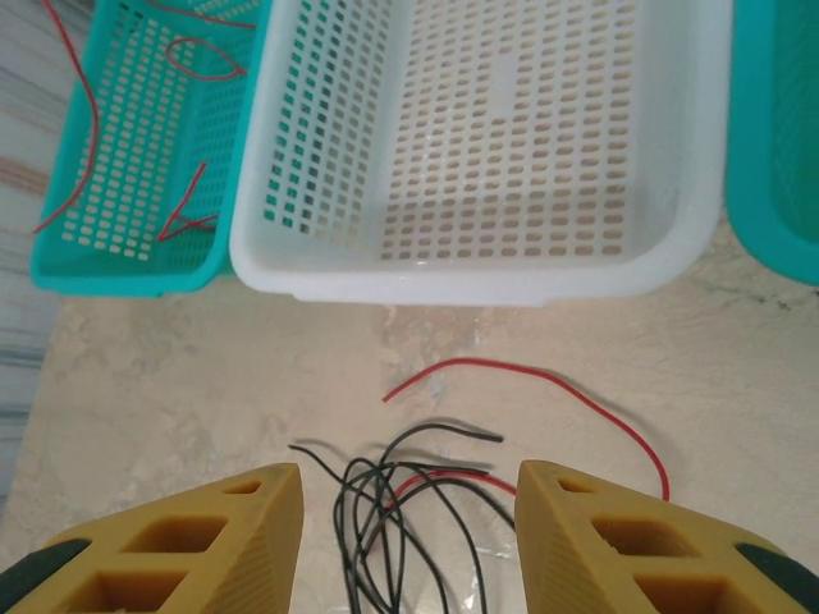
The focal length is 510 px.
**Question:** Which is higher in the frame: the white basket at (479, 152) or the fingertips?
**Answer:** The white basket at (479, 152).

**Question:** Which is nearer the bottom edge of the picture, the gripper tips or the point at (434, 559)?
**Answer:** The point at (434, 559).

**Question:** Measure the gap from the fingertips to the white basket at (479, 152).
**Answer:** About 11.8 inches.

